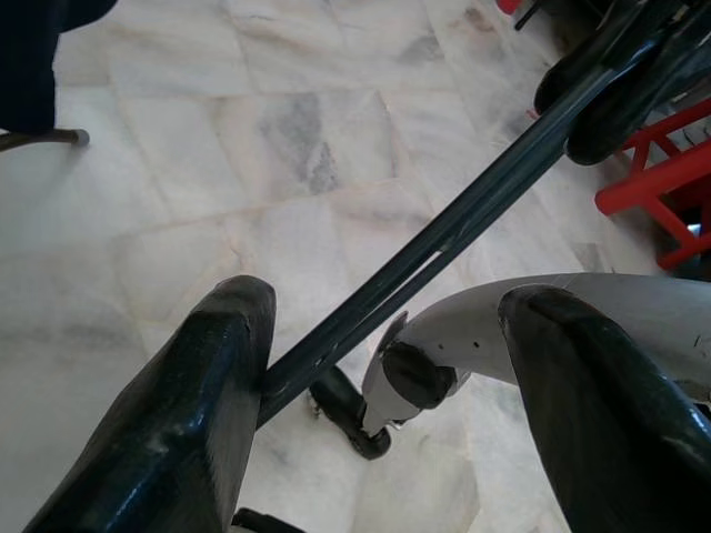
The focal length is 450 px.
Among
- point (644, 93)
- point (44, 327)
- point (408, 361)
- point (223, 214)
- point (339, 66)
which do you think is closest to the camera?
point (644, 93)

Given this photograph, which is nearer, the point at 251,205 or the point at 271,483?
the point at 271,483

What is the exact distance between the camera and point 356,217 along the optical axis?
3.033 feet

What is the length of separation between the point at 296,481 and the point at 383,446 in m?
0.155

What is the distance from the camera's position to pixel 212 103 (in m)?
0.893

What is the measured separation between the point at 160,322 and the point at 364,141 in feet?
1.857

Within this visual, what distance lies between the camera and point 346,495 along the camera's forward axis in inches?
28.53

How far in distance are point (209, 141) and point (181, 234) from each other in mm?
201

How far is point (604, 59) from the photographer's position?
0.141m

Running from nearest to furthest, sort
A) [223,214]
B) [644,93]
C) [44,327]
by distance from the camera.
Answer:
[644,93] → [44,327] → [223,214]

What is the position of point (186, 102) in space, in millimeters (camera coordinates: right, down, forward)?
(-334, -313, 872)

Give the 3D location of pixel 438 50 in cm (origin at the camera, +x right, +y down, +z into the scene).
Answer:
(21.3, -56.9, 119.9)

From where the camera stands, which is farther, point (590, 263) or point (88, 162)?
point (590, 263)

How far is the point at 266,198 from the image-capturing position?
86.5cm

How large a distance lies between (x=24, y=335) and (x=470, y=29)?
1.285m

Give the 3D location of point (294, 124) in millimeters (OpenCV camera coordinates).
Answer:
(-133, -292, 946)

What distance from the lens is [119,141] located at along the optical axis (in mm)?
804

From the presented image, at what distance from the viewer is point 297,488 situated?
0.702 metres

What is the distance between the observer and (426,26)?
3.981 ft

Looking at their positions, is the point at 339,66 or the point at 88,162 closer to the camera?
the point at 88,162

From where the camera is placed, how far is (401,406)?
1.753 feet

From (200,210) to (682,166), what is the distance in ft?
4.170

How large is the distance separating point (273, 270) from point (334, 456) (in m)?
0.336
